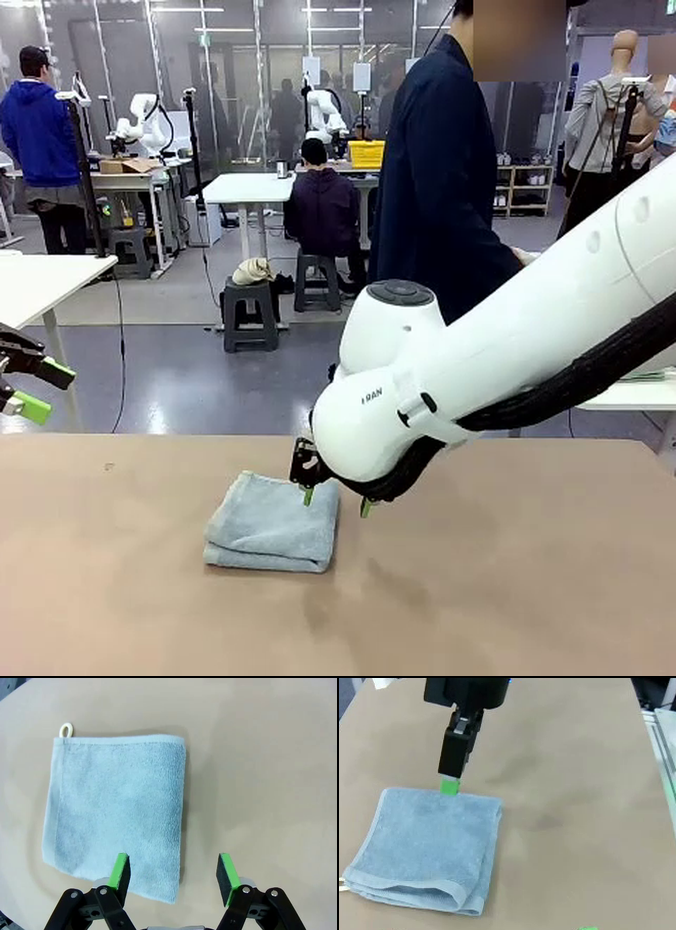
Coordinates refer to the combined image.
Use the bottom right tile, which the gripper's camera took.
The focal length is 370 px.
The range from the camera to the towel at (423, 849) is 49.7 cm.
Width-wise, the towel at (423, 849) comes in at 18.4 cm.
